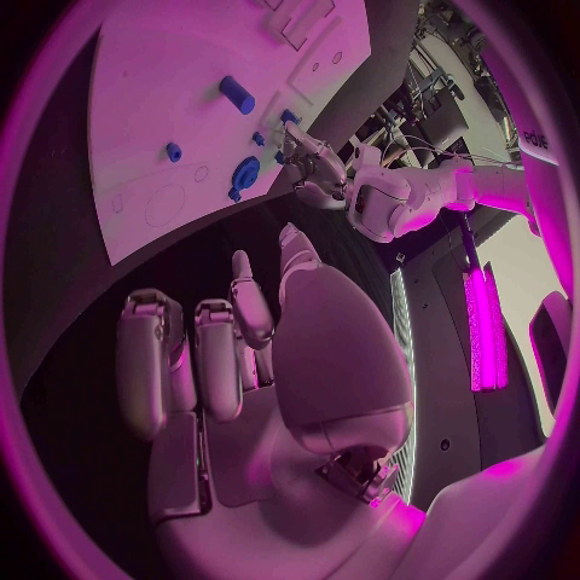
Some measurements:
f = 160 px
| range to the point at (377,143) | 1.21 m |
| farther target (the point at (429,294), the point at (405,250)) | the point at (405,250) |
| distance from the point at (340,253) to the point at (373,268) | 0.88 m |
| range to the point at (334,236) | 1.44 m |
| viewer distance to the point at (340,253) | 1.38 m |
